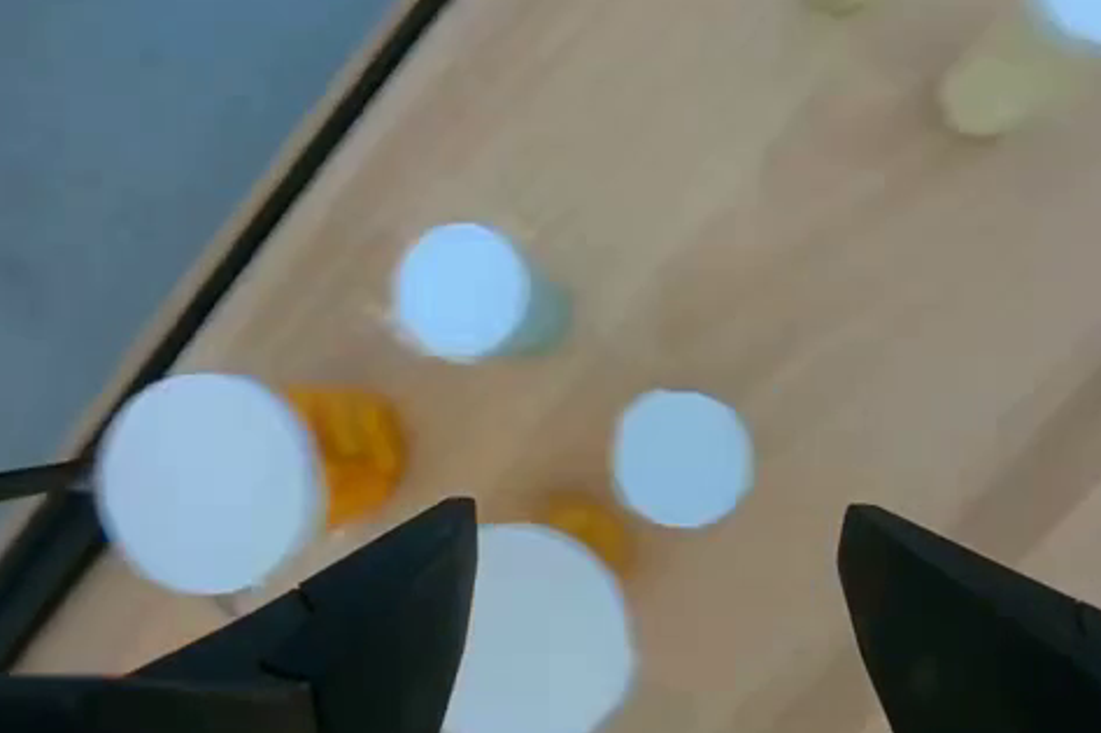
In a mirror-image copy of this photo, is the yellowish bottle at 1081,29 to the left or right of the round white cap at 206,464?
left
Sliding the yellowish bottle at 1081,29 straight sideways out of the frame, which way is the longer trip, right or left?
left
Treating the image as a 2D array with row 0 at the bottom, is the round white cap at 206,464 in a higher-numbered row than the yellowish bottle at 1081,29?
no
